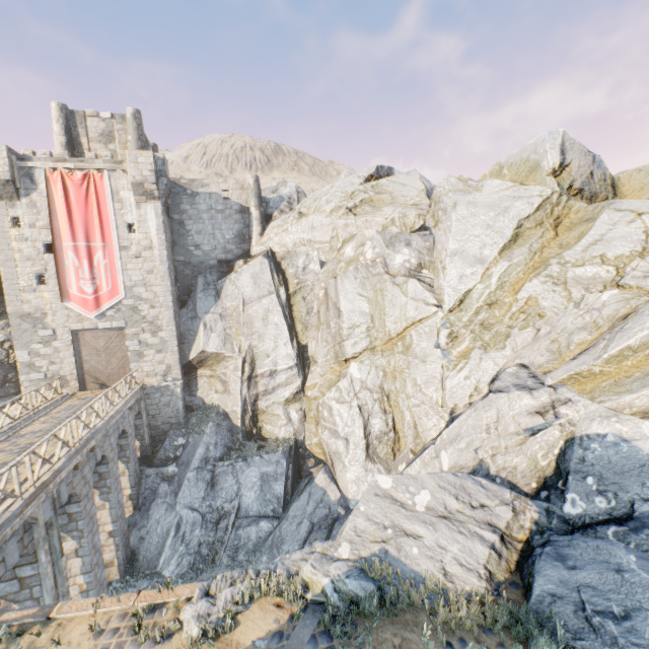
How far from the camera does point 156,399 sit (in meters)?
21.9

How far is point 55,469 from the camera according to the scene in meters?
10.9

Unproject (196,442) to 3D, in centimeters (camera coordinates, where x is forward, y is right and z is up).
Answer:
(2020, -799, -736)

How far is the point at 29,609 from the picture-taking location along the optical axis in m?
5.99

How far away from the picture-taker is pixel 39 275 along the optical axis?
19.9 m

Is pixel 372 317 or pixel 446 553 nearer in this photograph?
pixel 446 553

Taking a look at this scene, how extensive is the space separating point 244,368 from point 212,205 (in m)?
12.8

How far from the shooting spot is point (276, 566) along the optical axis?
305 inches

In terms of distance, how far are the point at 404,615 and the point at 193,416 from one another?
774 inches

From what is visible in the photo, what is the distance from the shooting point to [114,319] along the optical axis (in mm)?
20844

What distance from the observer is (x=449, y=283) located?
15.1 m

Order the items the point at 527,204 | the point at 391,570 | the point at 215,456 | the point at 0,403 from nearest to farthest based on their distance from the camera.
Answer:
the point at 391,570 < the point at 527,204 < the point at 215,456 < the point at 0,403

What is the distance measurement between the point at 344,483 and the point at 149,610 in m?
11.0

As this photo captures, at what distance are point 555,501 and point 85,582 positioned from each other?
16.9 metres

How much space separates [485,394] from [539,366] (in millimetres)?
2036

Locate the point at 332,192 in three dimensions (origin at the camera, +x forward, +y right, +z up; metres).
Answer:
(24.91, 0.58, 10.16)

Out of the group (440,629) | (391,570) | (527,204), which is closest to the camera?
(440,629)

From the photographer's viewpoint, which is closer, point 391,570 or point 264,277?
point 391,570

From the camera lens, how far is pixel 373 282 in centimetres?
1823

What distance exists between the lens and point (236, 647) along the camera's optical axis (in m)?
5.17

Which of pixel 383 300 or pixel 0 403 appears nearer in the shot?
pixel 383 300

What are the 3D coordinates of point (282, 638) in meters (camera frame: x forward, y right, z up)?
(5.25, -0.68, -5.08)

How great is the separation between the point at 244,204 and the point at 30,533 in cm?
2218
